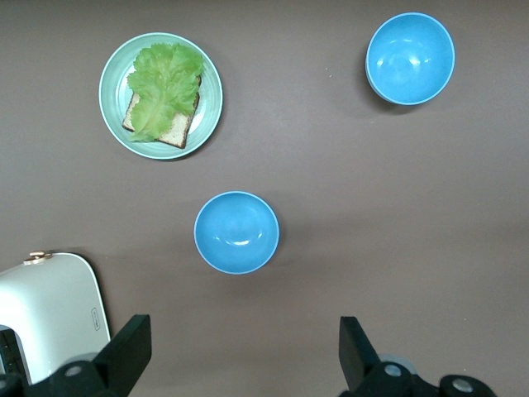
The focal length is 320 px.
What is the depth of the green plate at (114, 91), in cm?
50.9
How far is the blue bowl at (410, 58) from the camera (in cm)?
47.1
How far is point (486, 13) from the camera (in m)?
0.52
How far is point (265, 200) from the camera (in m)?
0.56
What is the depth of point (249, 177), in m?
0.55
